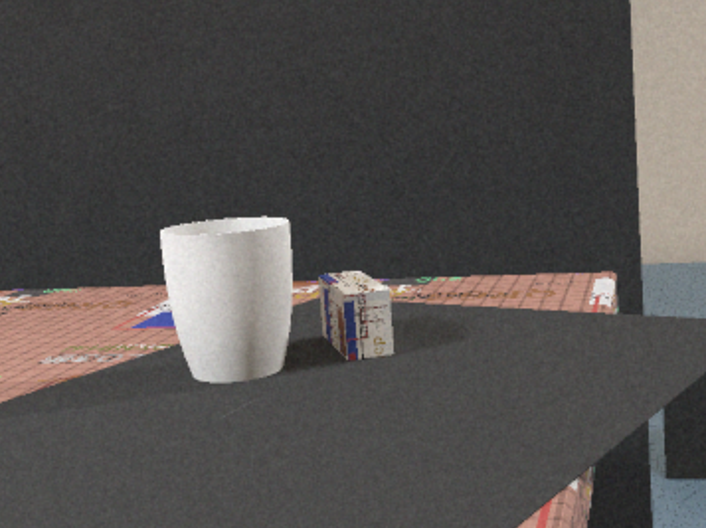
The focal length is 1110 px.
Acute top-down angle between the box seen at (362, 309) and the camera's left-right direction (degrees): 77
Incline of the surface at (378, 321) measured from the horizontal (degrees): 90
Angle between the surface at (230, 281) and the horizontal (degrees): 87
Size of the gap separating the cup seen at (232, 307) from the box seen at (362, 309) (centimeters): 2.2
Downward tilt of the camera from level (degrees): 9
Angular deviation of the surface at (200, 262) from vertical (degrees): 1
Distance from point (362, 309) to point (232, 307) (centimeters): 6.4
